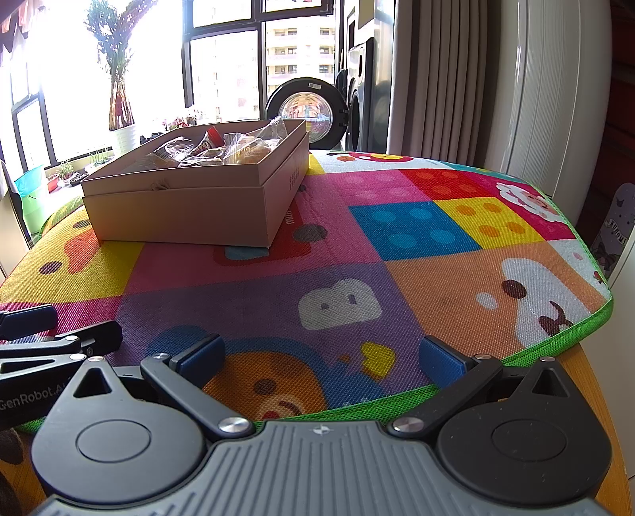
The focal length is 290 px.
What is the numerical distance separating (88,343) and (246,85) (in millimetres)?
2745

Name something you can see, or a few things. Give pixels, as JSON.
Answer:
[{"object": "washing machine", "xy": [306, 113]}]

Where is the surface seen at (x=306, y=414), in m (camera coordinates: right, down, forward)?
(-0.007, 0.069, 0.126)

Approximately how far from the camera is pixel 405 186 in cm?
34.1

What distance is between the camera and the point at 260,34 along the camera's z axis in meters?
1.90

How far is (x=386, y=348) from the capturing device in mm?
157

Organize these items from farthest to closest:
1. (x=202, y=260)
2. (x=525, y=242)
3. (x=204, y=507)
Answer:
(x=525, y=242)
(x=202, y=260)
(x=204, y=507)

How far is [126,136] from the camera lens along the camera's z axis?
192.6cm

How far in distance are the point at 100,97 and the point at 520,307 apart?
353.5cm

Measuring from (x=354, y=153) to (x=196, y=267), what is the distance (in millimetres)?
332

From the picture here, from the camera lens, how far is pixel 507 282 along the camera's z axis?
0.20 metres

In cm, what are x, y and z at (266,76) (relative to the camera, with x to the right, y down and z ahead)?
(-47.3, -166.1, 217.1)

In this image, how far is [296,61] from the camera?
2117 mm

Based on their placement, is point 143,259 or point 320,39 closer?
point 143,259

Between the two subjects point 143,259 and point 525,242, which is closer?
point 143,259

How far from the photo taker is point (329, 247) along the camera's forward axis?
9.22 inches

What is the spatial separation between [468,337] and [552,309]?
0.296 ft

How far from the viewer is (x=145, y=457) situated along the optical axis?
39 millimetres
